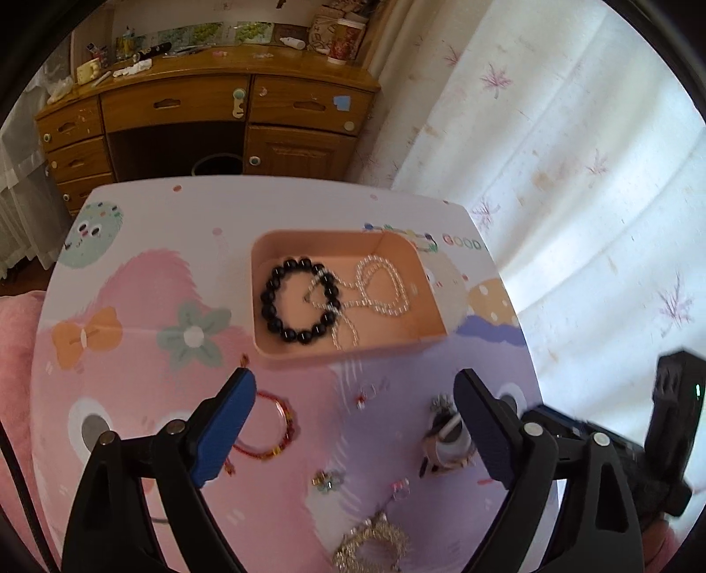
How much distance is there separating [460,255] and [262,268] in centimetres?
29.1

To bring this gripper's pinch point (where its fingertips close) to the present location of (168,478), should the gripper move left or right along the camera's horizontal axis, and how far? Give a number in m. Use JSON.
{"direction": "left", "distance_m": 0.047}

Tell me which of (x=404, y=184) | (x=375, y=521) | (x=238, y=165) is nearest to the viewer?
(x=375, y=521)

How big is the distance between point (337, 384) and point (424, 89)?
0.555 metres

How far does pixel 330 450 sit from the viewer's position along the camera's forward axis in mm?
213

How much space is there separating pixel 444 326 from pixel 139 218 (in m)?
0.385

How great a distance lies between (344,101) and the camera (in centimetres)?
60.2

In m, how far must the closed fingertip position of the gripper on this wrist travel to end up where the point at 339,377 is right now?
0.126

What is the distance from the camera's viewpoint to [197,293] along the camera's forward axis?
0.804 feet

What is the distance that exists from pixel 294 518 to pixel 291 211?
343mm

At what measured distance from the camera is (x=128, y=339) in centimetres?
19.8

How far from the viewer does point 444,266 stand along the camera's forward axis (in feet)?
1.209

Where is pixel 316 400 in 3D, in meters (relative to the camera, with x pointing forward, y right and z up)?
(0.233, -0.032, -0.092)

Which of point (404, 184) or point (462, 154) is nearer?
point (462, 154)

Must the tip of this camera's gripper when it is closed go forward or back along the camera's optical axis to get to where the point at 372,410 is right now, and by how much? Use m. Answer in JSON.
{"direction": "forward", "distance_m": 0.112}

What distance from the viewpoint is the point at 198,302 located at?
0.241 metres

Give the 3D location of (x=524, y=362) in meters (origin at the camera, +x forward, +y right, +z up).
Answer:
(0.331, 0.252, -0.093)

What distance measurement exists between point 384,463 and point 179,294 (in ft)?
0.854

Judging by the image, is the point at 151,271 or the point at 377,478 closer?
the point at 377,478

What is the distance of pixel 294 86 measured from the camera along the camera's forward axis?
0.538 metres

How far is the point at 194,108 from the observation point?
1.686ft

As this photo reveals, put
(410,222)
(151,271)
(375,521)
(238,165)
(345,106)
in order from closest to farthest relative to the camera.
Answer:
1. (375,521)
2. (151,271)
3. (410,222)
4. (345,106)
5. (238,165)

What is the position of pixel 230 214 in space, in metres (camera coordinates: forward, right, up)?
(0.304, -0.151, 0.105)

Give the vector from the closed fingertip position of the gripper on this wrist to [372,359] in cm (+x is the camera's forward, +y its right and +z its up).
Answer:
(13.4, 2.1, -2.5)

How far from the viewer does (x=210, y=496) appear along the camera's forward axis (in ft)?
0.526

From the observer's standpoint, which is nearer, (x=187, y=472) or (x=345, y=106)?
(x=187, y=472)

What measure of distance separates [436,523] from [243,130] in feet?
3.062
